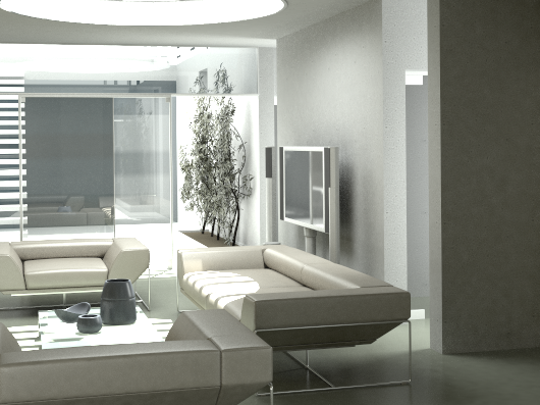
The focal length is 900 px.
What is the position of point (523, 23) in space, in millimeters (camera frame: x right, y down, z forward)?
(1833, -1292, 6512)

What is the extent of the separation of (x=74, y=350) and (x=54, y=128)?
6778mm

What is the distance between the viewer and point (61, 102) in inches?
414

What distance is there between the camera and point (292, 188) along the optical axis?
29.9 ft

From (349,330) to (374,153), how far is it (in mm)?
2303

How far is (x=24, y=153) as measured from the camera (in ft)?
34.3

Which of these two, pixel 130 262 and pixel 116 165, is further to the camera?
pixel 116 165

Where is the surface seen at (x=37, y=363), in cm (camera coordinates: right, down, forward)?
(-101, 69, 393)

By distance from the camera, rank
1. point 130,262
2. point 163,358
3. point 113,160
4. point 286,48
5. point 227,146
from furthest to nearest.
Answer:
point 227,146, point 113,160, point 286,48, point 130,262, point 163,358

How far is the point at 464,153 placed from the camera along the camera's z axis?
6446 millimetres

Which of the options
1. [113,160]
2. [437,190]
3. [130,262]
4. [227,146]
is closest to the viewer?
[437,190]

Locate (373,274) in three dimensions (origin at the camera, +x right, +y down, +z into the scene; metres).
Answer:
(0.87, 0.61, 7.70)

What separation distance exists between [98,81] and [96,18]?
1976 millimetres

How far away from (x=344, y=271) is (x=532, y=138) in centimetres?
168

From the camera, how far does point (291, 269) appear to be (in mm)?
7182

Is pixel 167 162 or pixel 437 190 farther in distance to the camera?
pixel 167 162

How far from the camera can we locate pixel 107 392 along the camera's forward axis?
4017 millimetres

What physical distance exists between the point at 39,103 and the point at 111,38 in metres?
1.22

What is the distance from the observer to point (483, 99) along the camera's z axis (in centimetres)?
647

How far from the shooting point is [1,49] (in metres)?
10.3

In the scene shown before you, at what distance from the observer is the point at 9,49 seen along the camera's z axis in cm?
1036

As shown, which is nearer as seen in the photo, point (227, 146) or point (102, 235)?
point (102, 235)

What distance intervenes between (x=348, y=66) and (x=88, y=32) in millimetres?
3022
